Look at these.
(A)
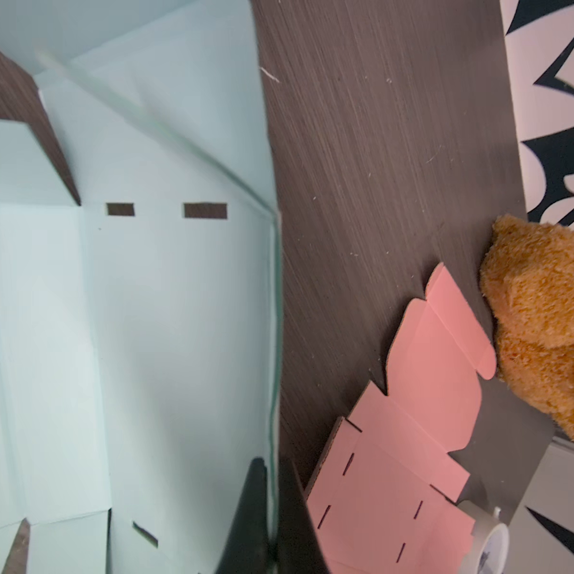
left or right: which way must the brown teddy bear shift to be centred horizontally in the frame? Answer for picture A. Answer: left
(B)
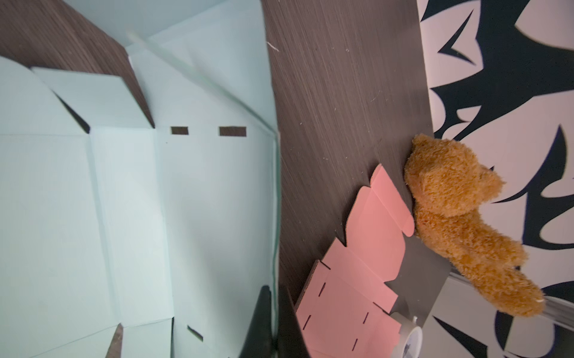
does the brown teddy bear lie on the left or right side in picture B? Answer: right
